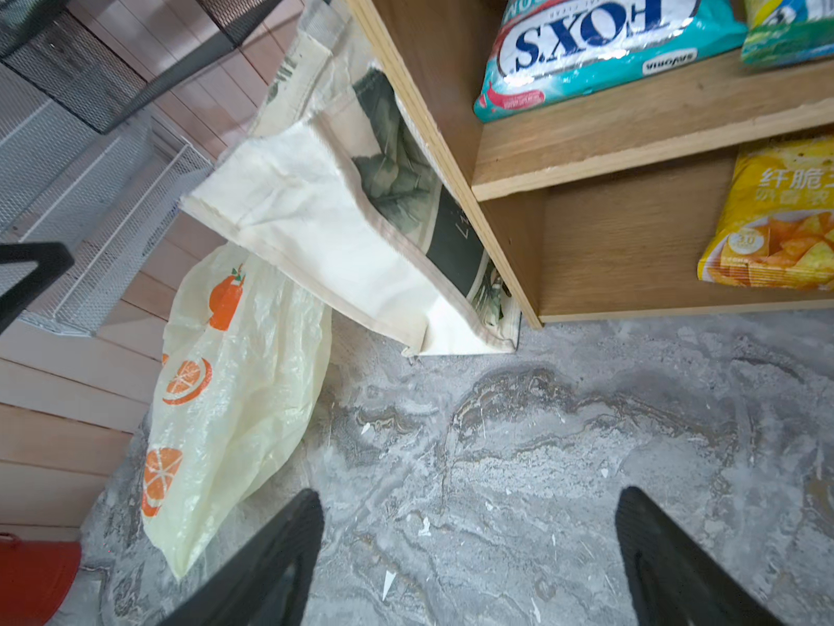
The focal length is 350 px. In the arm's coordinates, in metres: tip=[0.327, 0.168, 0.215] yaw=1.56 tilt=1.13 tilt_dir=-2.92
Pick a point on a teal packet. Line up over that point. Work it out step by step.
Teal packet: pixel (570, 48)
Spot straight below the gripper: (590, 542)
Gap right in the picture ≈ 0.065 m (as if seen from straight overhead; perspective puts the point's pixel left of the landing spot)
Gap up in the picture ≈ 0.194 m
Picture right, in the arm's axes = (cos(yaw), sin(yaw)) = (cos(1.56), sin(1.56)) = (0.011, 1.000)
Picture up, in the arm's axes = (-sin(yaw), cos(yaw)) = (-1.000, 0.011)
Move = gap right × picture right + gap up × picture up = 0.065 × (0.011, 1.000) + 0.194 × (-1.000, 0.011) = (-0.193, 0.067) m
Goal = tip + move = (0.327, 0.168) + (-0.193, 0.067) = (0.134, 0.235) m
Length of the move = √((-0.193)² + 0.067²) = 0.204 m
Lined up to begin with (within 0.02 m)? 0.204 ≥ 0.02, so no
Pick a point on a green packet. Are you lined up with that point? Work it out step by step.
Green packet: pixel (799, 31)
Spot straight below the gripper: (590, 542)
Gap right in the picture ≈ 0.138 m
Gap up in the picture ≈ 0.138 m
Picture right, in the arm's axes = (cos(yaw), sin(yaw)) = (cos(1.56), sin(1.56)) = (0.011, 1.000)
Picture up, in the arm's axes = (-sin(yaw), cos(yaw)) = (-1.000, 0.011)
Move = gap right × picture right + gap up × picture up = 0.138 × (0.011, 1.000) + 0.138 × (-1.000, 0.011) = (-0.136, 0.140) m
Goal = tip + move = (0.327, 0.168) + (-0.136, 0.140) = (0.191, 0.308) m
Length of the move = √((-0.136)² + 0.140²) = 0.195 m
Lined up (within 0.02 m)? 0.195 ≥ 0.02, so no
